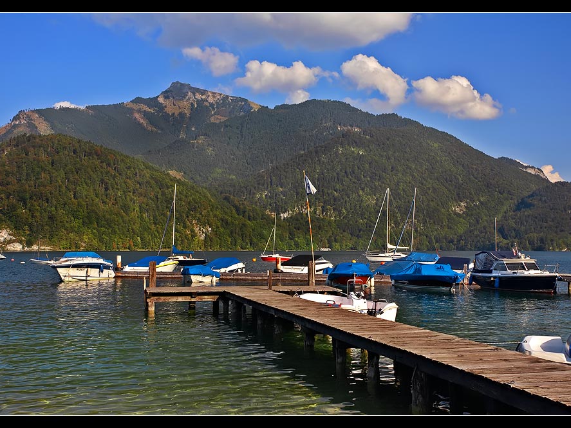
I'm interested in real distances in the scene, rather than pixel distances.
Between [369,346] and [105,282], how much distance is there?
50681 mm

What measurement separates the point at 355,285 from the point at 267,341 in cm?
2476

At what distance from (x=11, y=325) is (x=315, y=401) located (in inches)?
822

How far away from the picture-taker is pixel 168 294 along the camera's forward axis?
33.5 meters

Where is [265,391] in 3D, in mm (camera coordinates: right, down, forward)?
(-584, 5208, 16594)

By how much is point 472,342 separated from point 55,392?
12081 mm

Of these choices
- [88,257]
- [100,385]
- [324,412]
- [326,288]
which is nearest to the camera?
[324,412]

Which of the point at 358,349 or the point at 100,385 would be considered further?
the point at 358,349

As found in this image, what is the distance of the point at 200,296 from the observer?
112 feet

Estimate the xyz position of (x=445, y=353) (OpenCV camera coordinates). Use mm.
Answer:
(4035, 3516, 14310)

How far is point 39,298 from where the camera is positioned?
45.0 m

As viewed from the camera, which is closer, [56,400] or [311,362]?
[56,400]

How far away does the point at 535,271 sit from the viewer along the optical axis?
177ft

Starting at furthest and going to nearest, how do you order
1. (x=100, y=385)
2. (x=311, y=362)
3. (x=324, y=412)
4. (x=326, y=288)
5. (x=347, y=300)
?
(x=326, y=288), (x=347, y=300), (x=311, y=362), (x=100, y=385), (x=324, y=412)

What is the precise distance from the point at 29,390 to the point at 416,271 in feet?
147

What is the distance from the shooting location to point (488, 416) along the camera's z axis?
10.2 m

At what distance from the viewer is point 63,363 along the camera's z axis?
20332 millimetres

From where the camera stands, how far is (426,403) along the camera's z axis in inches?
543

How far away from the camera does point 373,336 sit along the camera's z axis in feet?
55.4

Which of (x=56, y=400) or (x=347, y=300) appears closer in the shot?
(x=56, y=400)

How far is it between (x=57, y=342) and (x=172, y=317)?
29.6 feet

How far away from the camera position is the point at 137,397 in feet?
52.5

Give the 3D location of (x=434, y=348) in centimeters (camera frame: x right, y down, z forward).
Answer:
(394, 355, 1495)
